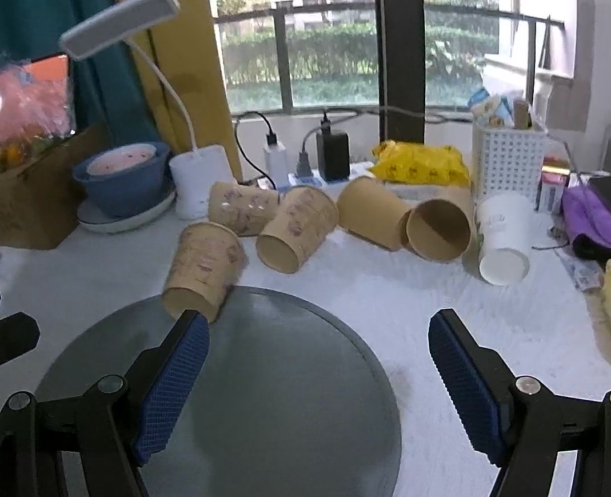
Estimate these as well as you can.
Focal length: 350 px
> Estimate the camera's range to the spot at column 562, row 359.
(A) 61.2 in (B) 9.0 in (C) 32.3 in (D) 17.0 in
B
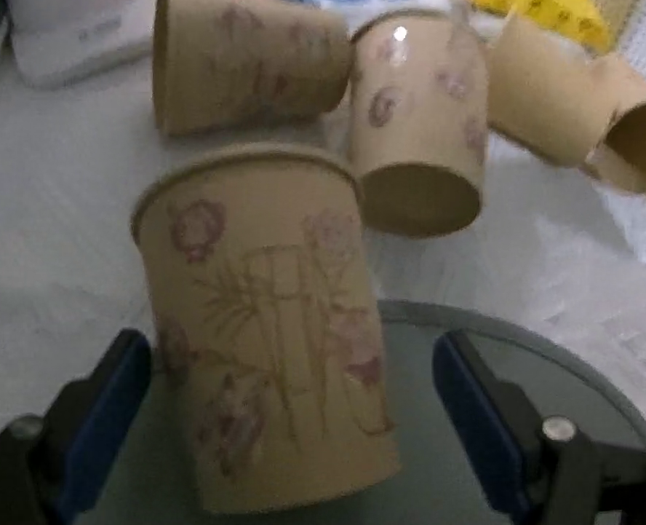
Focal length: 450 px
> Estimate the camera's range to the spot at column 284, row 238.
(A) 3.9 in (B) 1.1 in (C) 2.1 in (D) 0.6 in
A
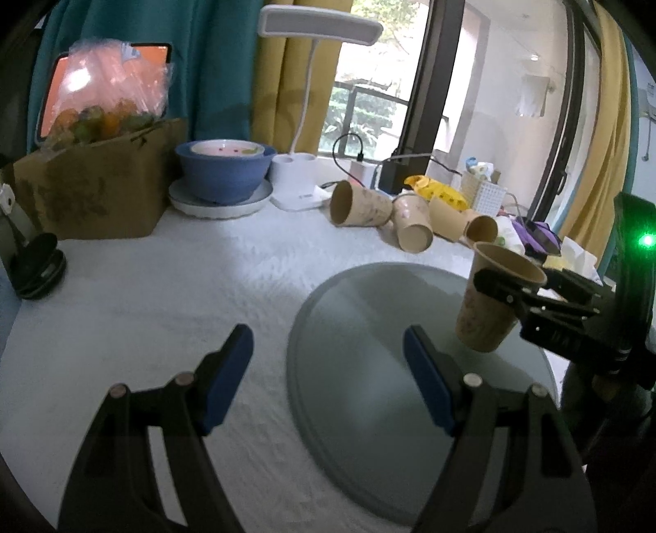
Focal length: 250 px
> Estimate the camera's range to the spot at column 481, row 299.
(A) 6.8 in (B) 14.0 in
A
